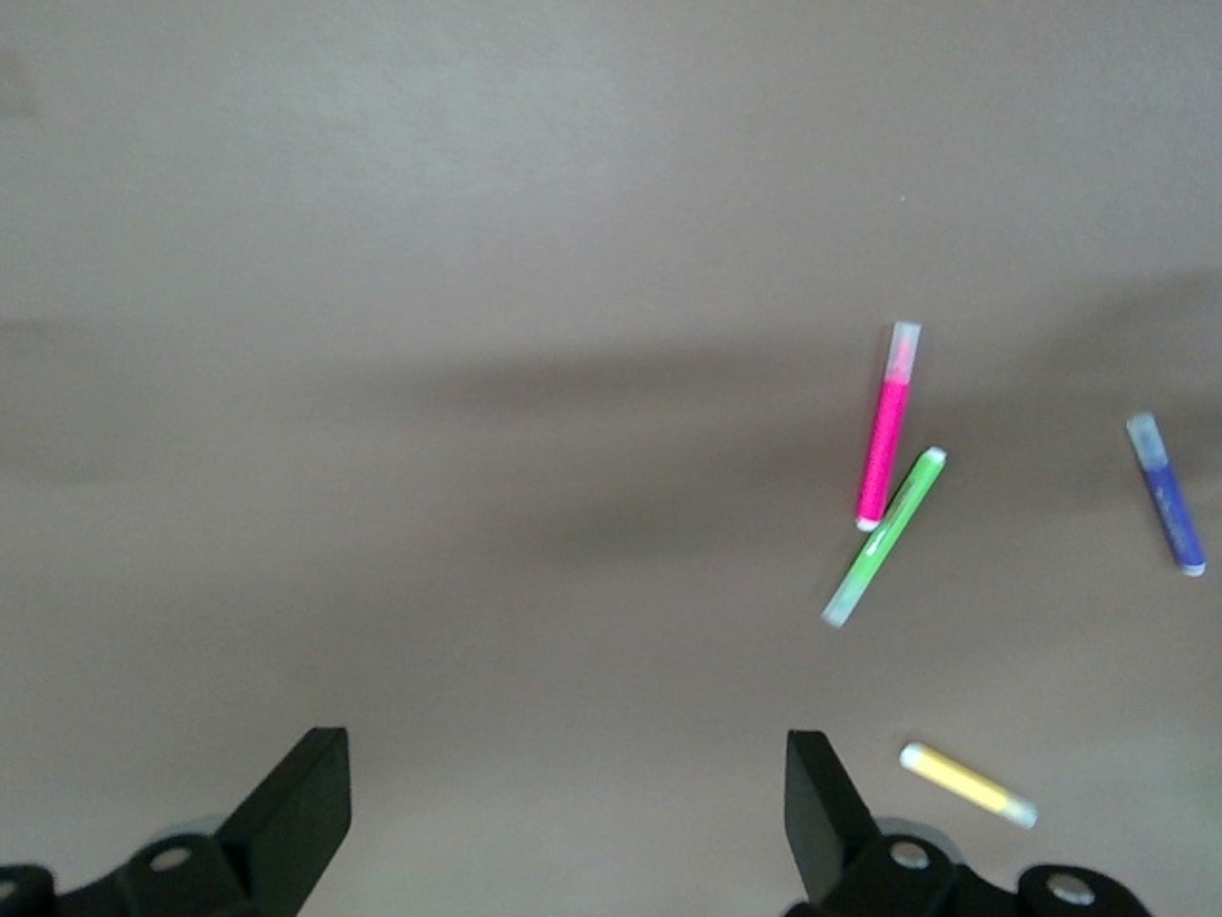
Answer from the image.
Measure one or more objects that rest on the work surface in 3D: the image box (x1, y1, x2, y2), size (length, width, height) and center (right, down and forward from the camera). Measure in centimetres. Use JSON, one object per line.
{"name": "green marker", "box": [823, 447, 947, 627], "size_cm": [13.2, 1.6, 1.6], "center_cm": [17.4, 5.2, 47.6]}

